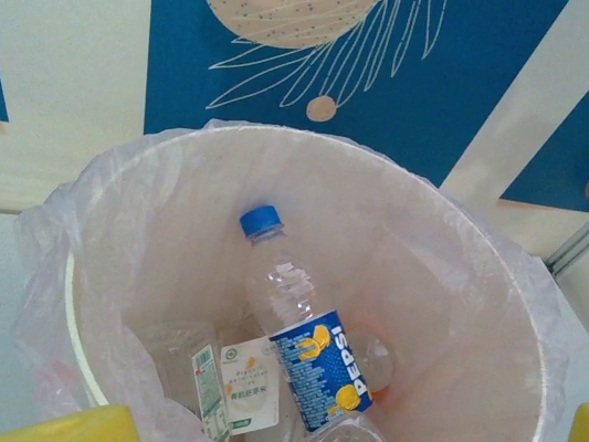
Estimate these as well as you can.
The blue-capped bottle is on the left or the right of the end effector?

left

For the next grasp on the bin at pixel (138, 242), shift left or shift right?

left

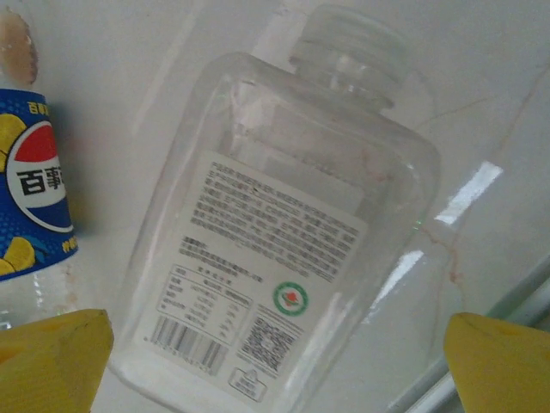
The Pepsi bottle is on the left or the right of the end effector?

left

